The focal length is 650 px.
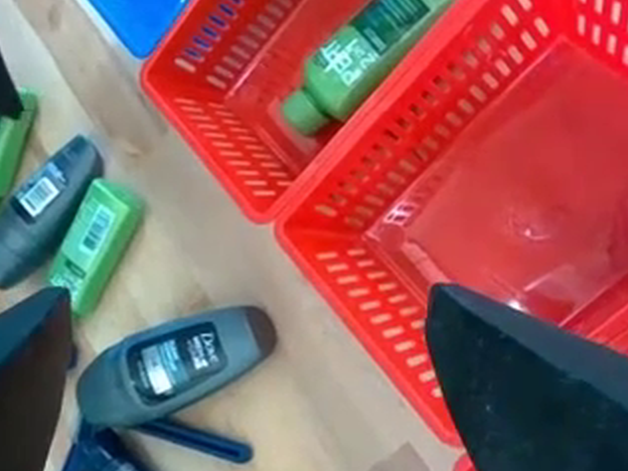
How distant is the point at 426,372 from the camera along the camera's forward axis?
0.27 metres

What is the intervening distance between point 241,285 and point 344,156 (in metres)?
0.12

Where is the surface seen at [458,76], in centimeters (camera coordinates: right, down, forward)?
(5.7, -6.4, 27.3)

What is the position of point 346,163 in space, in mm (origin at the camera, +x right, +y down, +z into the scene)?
(12, -30, 271)

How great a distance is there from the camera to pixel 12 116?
40.8 cm

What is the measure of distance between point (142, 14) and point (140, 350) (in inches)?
7.49

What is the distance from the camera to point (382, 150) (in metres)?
0.28

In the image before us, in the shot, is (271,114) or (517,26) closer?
(517,26)

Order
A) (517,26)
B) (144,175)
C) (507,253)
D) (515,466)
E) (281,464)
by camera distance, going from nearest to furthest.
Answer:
(515,466), (517,26), (507,253), (281,464), (144,175)

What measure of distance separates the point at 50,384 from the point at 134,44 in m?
0.28

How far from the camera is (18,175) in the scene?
447 millimetres

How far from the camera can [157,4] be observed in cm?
38.4

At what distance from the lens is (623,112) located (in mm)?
278

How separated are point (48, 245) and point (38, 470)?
0.34m

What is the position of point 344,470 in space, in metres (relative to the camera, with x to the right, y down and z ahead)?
(0.013, 0.111, 0.317)

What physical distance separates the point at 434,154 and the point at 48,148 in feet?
0.90

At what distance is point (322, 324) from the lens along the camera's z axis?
12.96 inches

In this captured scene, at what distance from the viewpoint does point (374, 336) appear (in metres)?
0.26

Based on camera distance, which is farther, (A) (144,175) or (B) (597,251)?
(A) (144,175)

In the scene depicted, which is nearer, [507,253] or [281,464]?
[507,253]

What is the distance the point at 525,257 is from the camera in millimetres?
289

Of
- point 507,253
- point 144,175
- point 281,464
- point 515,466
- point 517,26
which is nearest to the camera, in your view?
point 515,466

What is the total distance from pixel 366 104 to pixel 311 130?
6.3cm
